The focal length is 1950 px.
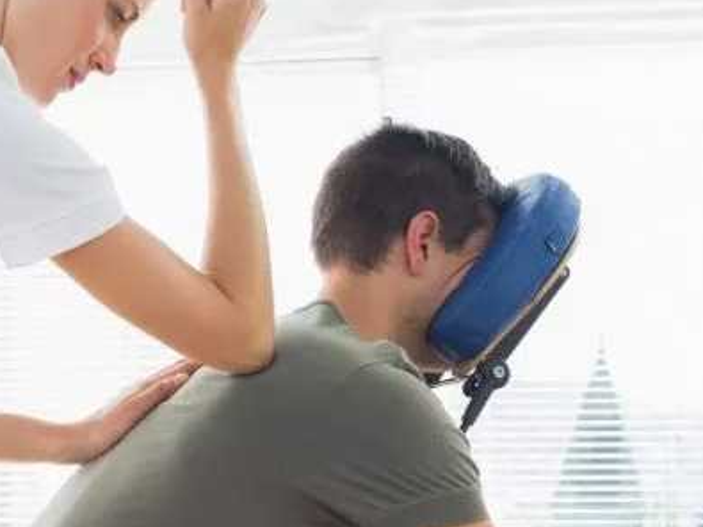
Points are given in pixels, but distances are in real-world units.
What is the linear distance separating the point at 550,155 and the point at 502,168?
0.37 feet

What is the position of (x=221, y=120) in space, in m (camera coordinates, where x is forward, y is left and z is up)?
(1.73, 0.12, 0.13)

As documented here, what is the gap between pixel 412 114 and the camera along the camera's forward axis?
4475 mm

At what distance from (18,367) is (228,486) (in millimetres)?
3014

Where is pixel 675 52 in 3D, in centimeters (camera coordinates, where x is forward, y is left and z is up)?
(442, -72, 47)

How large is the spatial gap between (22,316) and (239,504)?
3.03 metres

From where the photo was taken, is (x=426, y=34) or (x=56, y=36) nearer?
(x=56, y=36)

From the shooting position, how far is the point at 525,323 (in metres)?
1.92

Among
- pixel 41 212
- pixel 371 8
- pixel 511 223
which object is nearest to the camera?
pixel 41 212

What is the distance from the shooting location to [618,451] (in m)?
4.46

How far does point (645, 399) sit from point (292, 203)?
919mm

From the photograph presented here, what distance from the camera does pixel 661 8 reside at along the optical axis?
171 inches

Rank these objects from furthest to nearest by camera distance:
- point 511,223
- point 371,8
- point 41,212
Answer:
point 371,8
point 511,223
point 41,212

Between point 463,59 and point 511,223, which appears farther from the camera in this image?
point 463,59

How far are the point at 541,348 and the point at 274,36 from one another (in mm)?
936

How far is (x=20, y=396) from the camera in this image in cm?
463

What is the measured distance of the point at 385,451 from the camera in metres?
1.70

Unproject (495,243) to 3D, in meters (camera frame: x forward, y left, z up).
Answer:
(1.87, -0.14, 0.02)

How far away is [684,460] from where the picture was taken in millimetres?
4445

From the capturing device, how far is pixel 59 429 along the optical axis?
6.27 feet

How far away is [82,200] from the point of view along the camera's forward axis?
151cm

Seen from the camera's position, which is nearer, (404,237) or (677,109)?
(404,237)

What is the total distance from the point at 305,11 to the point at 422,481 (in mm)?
2831
